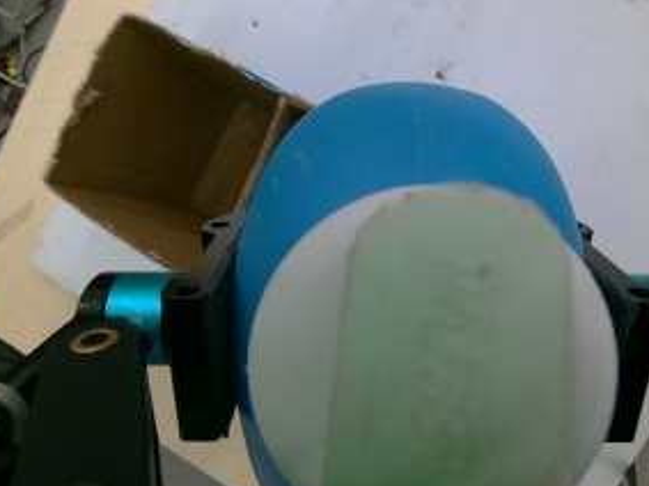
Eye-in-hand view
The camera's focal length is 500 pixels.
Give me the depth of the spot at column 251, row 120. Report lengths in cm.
39.6 centimetres
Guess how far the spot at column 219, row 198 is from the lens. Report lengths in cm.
40.4 centimetres
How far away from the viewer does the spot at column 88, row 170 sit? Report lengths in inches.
11.1 inches
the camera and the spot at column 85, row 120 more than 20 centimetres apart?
yes
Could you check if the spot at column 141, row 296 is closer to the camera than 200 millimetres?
yes
